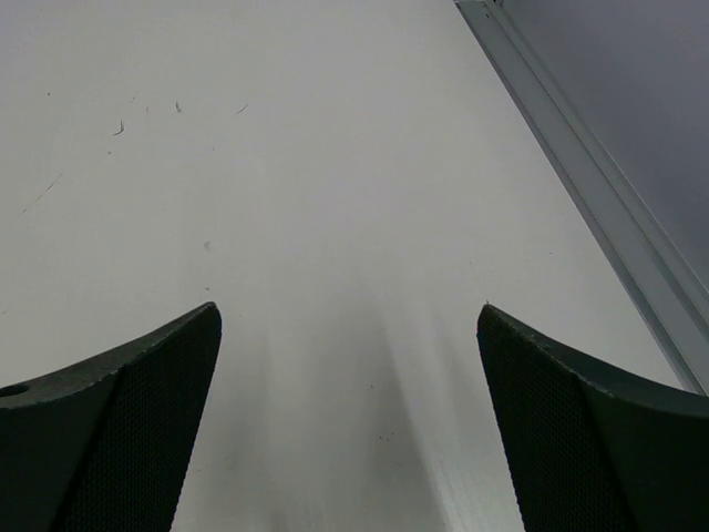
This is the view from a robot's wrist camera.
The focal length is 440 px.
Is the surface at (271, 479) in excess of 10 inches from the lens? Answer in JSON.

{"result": false}

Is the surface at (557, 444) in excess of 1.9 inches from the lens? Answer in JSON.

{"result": true}

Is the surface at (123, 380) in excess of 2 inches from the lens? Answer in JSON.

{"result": true}

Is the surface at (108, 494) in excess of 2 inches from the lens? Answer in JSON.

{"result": true}

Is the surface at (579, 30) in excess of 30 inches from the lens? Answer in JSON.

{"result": false}

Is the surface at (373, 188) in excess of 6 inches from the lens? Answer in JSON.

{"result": true}

